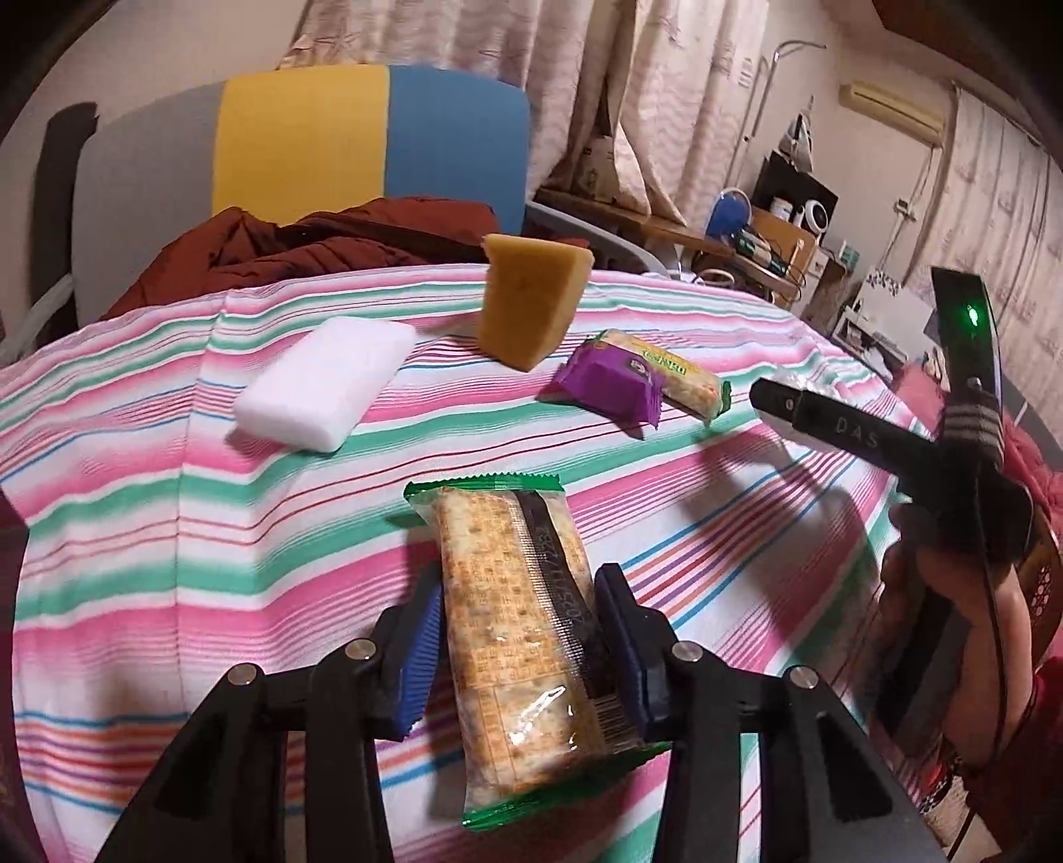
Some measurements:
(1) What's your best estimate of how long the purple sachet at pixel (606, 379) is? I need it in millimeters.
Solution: about 58 mm
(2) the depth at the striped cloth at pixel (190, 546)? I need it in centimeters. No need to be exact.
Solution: about 11 cm
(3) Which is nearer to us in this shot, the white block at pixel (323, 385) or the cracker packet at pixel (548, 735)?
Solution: the cracker packet
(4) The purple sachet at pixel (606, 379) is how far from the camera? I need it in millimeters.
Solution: about 215 mm
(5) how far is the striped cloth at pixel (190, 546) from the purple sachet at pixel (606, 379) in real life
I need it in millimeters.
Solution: about 213 mm
